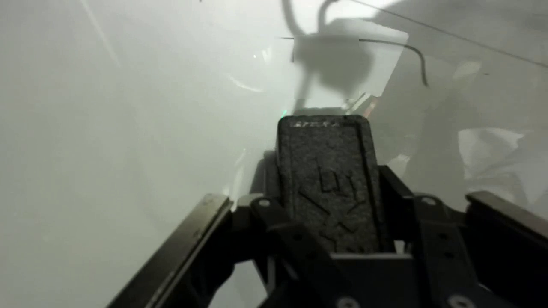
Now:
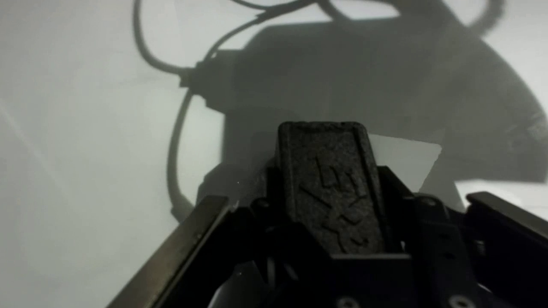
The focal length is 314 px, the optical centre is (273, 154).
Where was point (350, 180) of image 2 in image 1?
moved
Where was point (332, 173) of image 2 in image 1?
moved
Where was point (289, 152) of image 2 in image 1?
moved
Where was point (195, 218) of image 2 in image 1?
on the gripper
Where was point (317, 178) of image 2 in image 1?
moved
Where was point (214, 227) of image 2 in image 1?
on the gripper
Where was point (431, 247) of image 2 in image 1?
on the gripper
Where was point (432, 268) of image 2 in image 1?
on the gripper
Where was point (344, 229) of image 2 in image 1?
moved
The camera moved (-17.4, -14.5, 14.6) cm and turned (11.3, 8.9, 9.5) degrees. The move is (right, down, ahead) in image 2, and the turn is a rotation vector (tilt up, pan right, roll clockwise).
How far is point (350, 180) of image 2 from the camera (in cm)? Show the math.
Match in image 1: it moved, so can't triangulate
Depth ≈ 15.0 cm
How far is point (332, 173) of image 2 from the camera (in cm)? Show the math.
Match in image 1: it moved, so can't triangulate
Depth ≈ 15.2 cm
